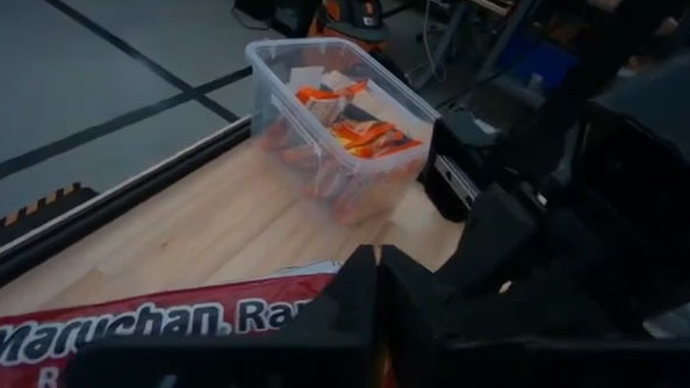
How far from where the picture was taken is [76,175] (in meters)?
1.447

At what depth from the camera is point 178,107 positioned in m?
1.909

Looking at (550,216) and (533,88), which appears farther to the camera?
(533,88)

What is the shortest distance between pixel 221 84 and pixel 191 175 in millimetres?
1844

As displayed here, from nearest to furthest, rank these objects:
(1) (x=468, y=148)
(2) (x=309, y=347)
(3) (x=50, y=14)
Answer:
1. (2) (x=309, y=347)
2. (1) (x=468, y=148)
3. (3) (x=50, y=14)

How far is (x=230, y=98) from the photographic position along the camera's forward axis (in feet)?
6.883

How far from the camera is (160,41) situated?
90.36 inches

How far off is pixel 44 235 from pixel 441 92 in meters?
2.737

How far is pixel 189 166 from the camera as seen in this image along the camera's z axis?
0.500 metres

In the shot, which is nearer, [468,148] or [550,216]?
[550,216]

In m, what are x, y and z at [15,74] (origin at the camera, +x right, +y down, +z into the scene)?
(-1.513, -0.547, 1.729)

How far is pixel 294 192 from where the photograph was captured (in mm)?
536

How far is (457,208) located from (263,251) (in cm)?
29.1

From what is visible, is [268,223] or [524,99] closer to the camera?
[268,223]

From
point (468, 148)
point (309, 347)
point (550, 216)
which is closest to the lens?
point (309, 347)

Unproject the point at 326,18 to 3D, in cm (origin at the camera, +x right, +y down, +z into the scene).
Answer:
(-10.2, -100.1, 215.0)

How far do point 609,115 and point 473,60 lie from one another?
3367 mm

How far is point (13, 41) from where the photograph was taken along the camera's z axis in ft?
6.191

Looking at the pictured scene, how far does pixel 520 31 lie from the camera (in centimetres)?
235.5

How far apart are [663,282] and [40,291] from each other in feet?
1.507

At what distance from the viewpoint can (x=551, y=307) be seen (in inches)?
5.05

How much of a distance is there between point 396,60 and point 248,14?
1.209 m

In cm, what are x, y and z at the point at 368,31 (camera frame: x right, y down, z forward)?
(13.4, -91.3, 212.8)
